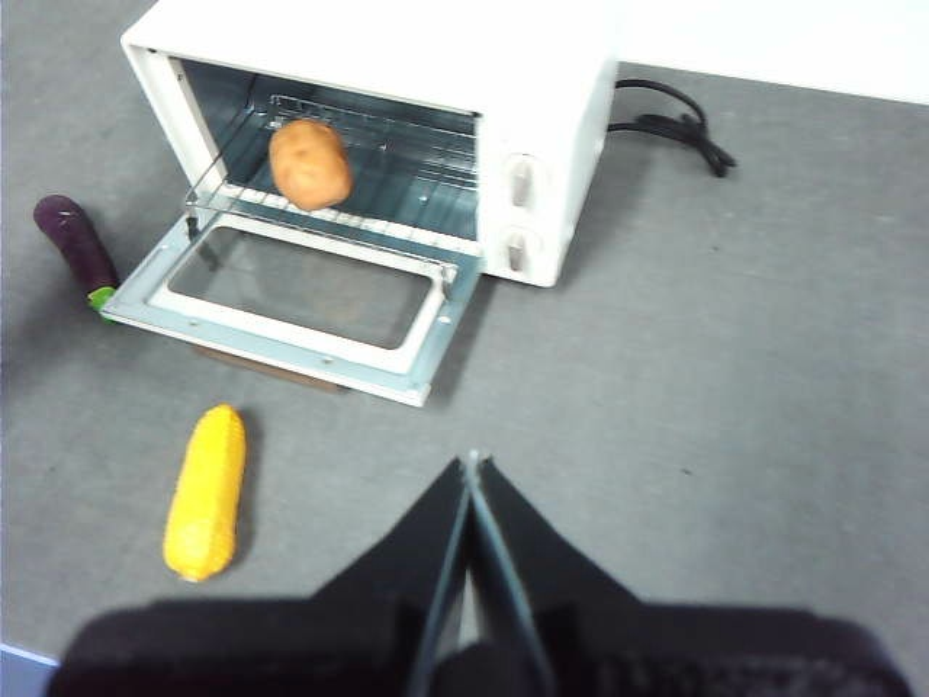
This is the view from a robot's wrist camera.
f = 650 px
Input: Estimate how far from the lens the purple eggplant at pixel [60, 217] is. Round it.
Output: Depth: 62cm.
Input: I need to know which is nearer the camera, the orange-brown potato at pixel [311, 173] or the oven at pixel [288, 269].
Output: The orange-brown potato is nearer.
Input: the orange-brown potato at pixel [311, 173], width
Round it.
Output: Best guess: 6cm.
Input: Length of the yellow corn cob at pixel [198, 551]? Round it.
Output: 13cm end to end.
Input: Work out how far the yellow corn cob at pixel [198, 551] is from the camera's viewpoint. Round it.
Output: Its depth is about 45cm.
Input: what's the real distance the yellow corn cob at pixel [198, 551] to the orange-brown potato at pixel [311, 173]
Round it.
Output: Roughly 29cm in a straight line.
